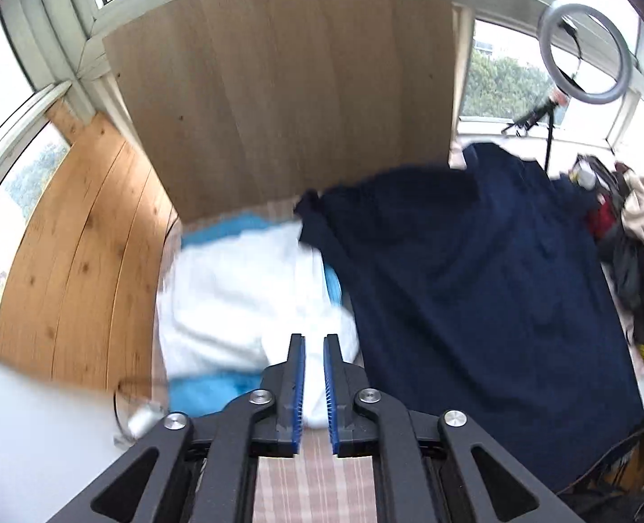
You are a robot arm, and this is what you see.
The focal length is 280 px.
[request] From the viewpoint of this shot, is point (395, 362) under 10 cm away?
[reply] nope
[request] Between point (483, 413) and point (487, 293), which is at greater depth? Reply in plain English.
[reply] That's point (487, 293).
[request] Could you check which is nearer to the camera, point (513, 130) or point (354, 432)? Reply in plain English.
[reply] That would be point (354, 432).
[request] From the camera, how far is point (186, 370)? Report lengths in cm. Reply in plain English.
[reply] It's 31.0 cm away.
